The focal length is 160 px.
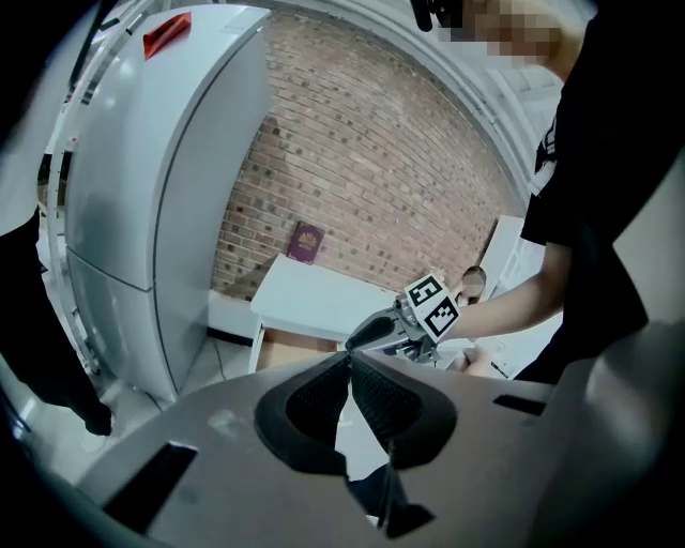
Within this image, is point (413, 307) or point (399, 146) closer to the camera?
point (413, 307)

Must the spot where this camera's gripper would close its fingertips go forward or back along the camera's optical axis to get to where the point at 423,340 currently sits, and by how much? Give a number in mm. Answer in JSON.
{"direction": "forward", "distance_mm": 127}

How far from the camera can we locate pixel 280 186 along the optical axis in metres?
0.786

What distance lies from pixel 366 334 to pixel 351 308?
37.8 cm

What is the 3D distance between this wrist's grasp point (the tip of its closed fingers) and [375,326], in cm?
20.6

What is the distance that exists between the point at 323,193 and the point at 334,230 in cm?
22.8

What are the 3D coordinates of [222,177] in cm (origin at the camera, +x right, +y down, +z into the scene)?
(-52.3, -40.2, 51.5)

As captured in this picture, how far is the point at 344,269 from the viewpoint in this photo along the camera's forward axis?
106.7 cm

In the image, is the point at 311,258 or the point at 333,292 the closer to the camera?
the point at 333,292

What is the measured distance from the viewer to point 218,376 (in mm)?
723

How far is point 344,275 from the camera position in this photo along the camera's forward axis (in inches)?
41.89

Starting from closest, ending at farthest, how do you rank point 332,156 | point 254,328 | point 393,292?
point 332,156
point 254,328
point 393,292

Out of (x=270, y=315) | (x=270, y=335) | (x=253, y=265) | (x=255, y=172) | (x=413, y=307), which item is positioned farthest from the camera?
(x=253, y=265)

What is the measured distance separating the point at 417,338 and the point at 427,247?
1.151m

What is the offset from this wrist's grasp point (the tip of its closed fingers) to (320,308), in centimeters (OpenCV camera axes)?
(-10.4, 7.3, 45.5)

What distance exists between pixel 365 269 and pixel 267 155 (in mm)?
917

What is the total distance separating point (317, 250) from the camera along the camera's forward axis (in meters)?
0.929

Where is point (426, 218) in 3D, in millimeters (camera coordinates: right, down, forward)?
(590, -409, 1110)

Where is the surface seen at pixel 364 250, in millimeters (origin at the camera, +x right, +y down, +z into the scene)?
(112, -149, 1063)

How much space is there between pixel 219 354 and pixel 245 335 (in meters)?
0.223

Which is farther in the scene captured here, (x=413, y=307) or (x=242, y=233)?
(x=242, y=233)

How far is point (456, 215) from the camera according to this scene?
1.181 meters

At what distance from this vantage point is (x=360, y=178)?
88.2cm

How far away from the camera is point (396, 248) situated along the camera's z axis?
1128 mm

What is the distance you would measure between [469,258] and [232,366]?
7.167 ft

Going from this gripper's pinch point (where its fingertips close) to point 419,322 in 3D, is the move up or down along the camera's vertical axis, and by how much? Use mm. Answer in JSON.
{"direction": "down", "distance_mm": 27}

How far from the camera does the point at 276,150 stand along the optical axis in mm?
706
